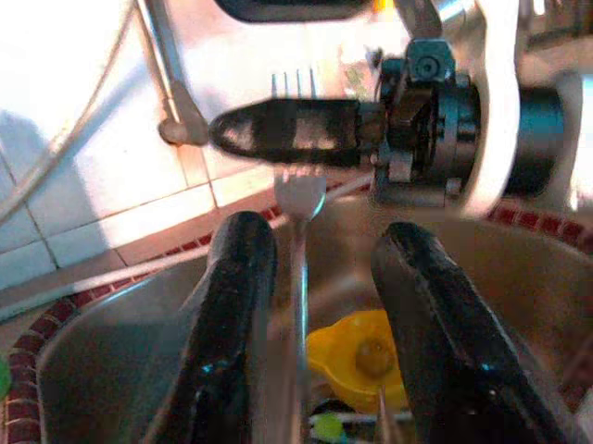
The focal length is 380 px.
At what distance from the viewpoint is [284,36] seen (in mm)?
502

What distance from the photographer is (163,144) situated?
0.44m

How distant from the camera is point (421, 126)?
13.7 centimetres

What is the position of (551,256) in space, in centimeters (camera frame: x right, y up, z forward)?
(23.4, -3.0, 34.5)

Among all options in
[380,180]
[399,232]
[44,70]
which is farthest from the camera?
[44,70]

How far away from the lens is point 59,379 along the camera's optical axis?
0.29 meters

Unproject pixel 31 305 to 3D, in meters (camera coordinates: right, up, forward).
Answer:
(-0.239, -0.072, 0.330)

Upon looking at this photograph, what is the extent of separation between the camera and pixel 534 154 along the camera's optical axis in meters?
0.13

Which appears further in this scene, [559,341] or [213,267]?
[559,341]

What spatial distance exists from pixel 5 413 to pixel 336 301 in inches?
14.06

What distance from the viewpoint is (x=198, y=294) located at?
69 millimetres

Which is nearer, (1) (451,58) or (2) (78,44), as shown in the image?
(1) (451,58)

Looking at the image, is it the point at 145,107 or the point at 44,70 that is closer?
the point at 44,70

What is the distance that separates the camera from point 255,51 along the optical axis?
480 mm

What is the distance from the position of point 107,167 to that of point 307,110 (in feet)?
1.08

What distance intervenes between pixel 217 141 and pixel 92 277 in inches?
10.23

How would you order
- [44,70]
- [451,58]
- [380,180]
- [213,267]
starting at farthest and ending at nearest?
1. [44,70]
2. [380,180]
3. [451,58]
4. [213,267]

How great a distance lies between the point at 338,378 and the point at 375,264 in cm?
28.9

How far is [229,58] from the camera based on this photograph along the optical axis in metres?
0.46

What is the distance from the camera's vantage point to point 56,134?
37.0cm

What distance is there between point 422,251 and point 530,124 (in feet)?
0.25

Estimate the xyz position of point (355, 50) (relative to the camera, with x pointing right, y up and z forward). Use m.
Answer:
(0.068, 0.214, 0.456)

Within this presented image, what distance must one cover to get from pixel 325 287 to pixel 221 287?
452 mm
